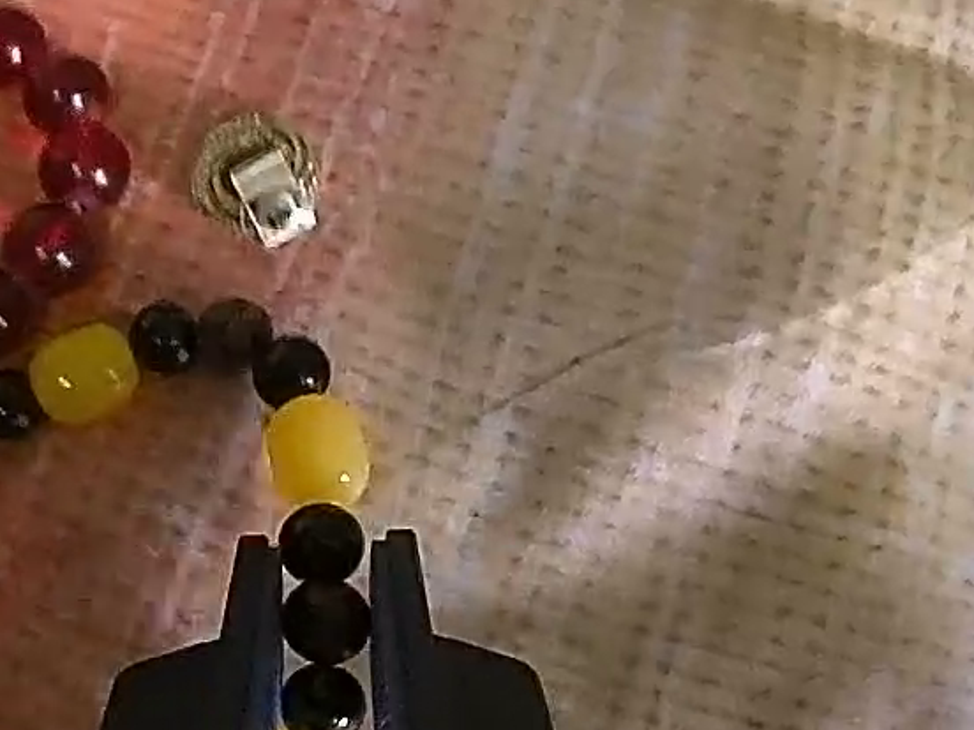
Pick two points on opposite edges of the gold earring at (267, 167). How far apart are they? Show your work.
Actual span ≈ 1.7 cm
Edges: (232, 226), (291, 130)
Apparent span = √((291 − 232)² + (226 − 130)²) = 113 px
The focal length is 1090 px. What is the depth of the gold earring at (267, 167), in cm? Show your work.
Distance from the camera = focal length × actual span / apparent span = 1090 × 1.7 / 113 = 16.4 cm
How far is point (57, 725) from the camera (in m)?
0.126
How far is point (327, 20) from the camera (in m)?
0.161
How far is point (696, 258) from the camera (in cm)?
14.2
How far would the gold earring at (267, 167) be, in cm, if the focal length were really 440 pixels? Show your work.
Distance from the camera = focal length × actual span / apparent span = 440 × 1.7 / 113 = 6.6 cm
